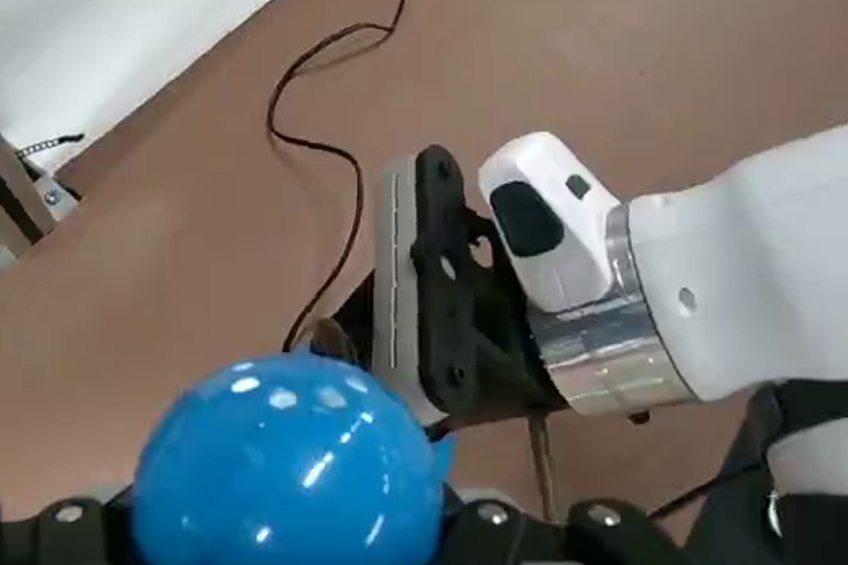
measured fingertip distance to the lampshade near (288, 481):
6 cm
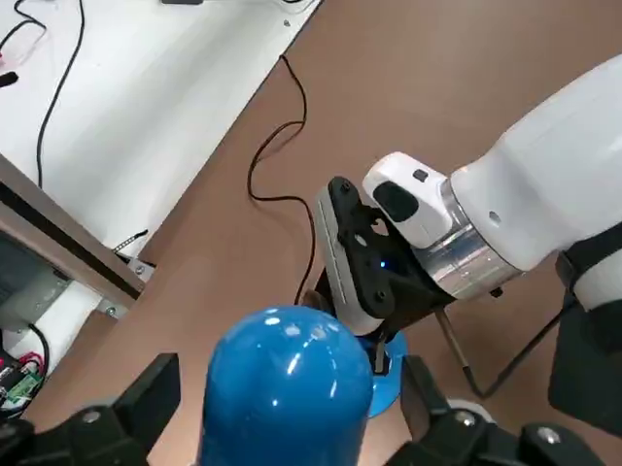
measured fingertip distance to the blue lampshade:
4 cm
